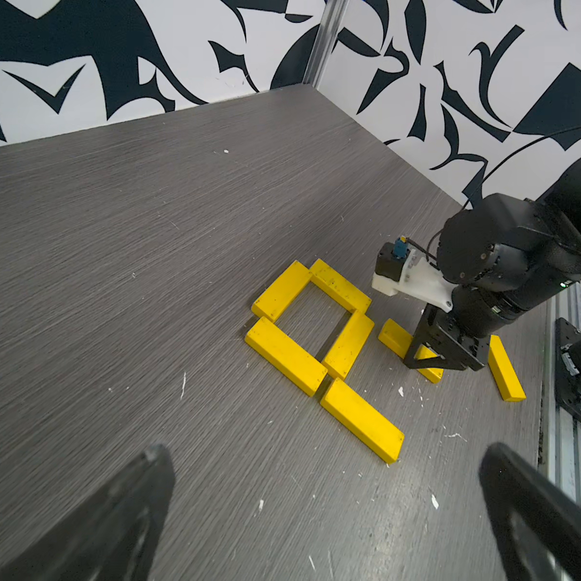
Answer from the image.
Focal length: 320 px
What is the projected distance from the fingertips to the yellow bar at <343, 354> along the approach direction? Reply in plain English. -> In the gripper's forward direction, the gap from the tips to the yellow bar at <343, 354> measures 23 cm.
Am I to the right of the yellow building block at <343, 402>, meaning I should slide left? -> Nope
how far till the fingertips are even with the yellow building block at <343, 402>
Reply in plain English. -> Projected onto the approach axis, the distance from the fingertips to the yellow building block at <343, 402> comes to 18 cm.
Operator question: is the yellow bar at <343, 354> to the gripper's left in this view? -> Nope
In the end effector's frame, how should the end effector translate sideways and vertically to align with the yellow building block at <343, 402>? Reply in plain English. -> In the gripper's own frame, pointing the fingers straight at the yellow building block at <343, 402> calls for a shift of 2 cm to the right and 16 cm down.
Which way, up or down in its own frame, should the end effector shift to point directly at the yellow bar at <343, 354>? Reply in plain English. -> For pointing at the yellow bar at <343, 354>, the required vertical shift in the tool frame is down.
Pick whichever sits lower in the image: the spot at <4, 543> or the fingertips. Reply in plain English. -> In the image, the spot at <4, 543> appears lower than the fingertips.
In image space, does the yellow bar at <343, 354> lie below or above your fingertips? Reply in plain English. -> In the image, the yellow bar at <343, 354> is above the fingertips.
